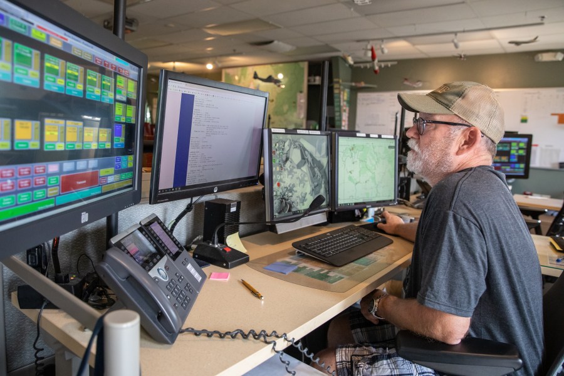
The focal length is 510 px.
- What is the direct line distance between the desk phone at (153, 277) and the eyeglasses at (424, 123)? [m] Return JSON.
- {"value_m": 0.8}
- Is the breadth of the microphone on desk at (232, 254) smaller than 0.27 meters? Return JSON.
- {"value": true}
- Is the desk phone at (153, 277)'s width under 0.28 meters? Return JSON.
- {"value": true}
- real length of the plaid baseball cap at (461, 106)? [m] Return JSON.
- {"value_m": 0.3}
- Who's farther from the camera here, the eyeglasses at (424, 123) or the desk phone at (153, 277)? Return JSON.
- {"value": "eyeglasses"}
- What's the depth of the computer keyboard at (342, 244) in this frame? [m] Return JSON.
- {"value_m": 1.5}
